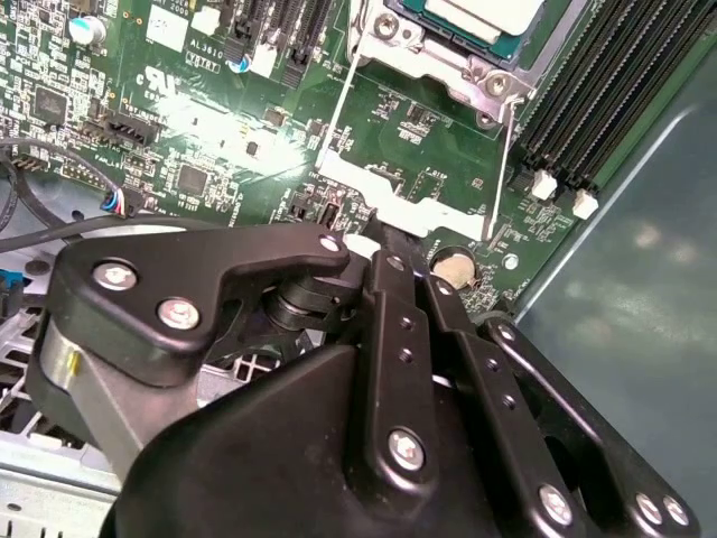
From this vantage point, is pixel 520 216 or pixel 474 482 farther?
pixel 520 216

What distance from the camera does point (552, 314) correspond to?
19.8 centimetres

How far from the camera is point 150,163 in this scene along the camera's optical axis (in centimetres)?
18.4

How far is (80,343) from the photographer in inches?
2.72

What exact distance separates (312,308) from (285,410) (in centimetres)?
4.9

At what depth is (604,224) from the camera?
0.615ft

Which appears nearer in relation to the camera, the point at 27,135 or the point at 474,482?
the point at 474,482

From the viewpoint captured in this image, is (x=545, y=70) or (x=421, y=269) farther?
(x=545, y=70)

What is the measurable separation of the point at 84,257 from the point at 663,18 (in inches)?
7.70

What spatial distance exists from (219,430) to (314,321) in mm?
54

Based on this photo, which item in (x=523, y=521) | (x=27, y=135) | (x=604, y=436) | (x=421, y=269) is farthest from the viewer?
(x=27, y=135)

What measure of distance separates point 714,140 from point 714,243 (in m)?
0.040

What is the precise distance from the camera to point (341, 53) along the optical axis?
0.164 metres

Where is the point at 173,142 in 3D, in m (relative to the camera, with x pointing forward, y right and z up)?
(0.180, -0.075, 0.050)

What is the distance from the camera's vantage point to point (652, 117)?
176 mm

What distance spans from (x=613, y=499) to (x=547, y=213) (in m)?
0.141

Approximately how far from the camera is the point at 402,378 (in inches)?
3.02

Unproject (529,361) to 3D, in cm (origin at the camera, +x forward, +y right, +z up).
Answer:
(11.1, 4.3, -2.4)

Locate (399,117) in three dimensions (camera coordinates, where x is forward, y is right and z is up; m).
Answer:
(0.176, 0.017, 0.059)

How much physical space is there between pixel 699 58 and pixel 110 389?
215mm

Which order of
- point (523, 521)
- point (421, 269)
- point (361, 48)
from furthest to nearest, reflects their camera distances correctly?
point (361, 48) > point (421, 269) > point (523, 521)

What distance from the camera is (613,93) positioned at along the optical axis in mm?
168

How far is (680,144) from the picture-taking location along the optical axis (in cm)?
16.5
